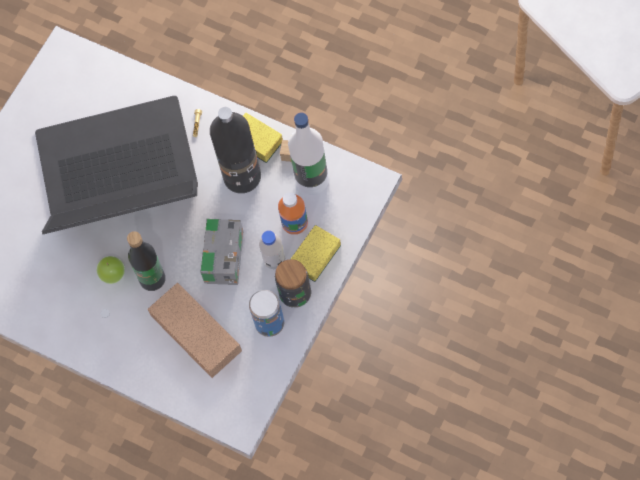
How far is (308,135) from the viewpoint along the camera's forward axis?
346.9 cm

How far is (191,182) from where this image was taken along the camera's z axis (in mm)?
3667

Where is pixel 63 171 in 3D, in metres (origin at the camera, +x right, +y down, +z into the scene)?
(-0.592, -0.158, 3.738)

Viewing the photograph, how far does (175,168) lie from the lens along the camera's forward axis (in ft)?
12.209

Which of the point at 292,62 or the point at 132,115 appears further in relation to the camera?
the point at 292,62

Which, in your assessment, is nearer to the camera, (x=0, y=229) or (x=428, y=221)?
(x=0, y=229)

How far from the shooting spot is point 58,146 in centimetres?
376.6

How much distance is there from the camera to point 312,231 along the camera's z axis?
3.612 m

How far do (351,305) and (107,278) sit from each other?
1099mm

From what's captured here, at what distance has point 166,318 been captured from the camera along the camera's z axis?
11.617ft

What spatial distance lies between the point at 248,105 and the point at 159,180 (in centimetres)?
113.5

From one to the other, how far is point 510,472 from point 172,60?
63.24 inches

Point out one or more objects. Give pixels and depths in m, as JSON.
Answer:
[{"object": "bottle", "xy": [292, 213], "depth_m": 3.557}, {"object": "jar", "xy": [293, 283], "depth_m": 3.471}]

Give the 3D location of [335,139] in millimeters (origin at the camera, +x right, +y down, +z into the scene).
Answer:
(45, -294, 4740)

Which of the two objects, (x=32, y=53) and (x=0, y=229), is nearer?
(x=0, y=229)

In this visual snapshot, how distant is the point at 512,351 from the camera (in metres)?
4.443

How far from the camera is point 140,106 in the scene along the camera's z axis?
3792 millimetres

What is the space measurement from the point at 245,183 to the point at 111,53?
50.6 cm
